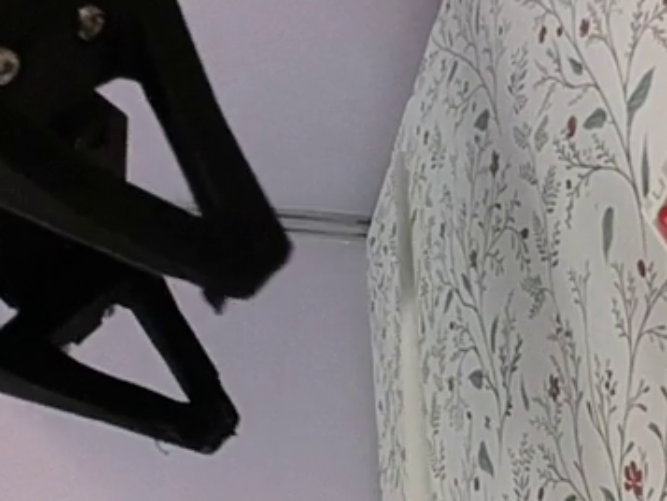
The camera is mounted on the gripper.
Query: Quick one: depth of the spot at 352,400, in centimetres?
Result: 82.2 centimetres.
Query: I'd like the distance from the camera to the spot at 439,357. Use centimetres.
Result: 53.5 centimetres.
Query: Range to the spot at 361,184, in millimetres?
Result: 931 millimetres.
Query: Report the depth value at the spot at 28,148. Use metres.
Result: 0.102 metres.
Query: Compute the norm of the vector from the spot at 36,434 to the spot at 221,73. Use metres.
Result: 0.511 metres.
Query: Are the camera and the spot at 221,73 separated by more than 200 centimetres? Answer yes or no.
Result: No.
